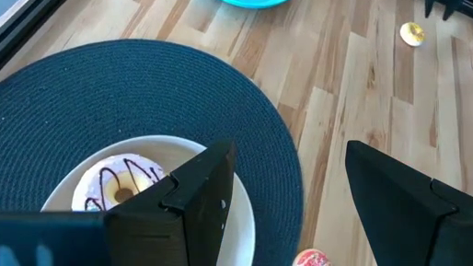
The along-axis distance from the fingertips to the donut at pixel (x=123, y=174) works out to 0.155 meters.
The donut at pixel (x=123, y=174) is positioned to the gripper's left.
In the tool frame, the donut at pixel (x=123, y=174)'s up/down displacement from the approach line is 0.111 meters down.
